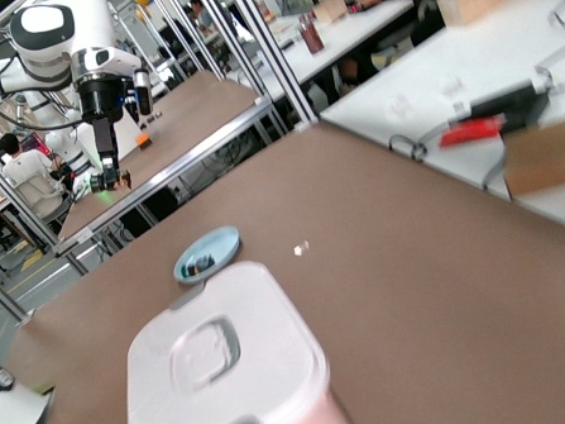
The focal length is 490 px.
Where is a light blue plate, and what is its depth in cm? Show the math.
Position in the image: (221, 243)
Endpoints: (176, 279), (237, 233)
Apparent span = √((237 − 176)² + (279 − 233)²) = 76 px
Real span ≈ 18.3 cm
Distance from the camera = focal length × real span ÷ apparent span = 490 × 18.3 ÷ 76 = 118.0 cm
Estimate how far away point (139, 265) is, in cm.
144.0
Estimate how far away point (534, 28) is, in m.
1.120
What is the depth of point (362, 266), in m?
0.816
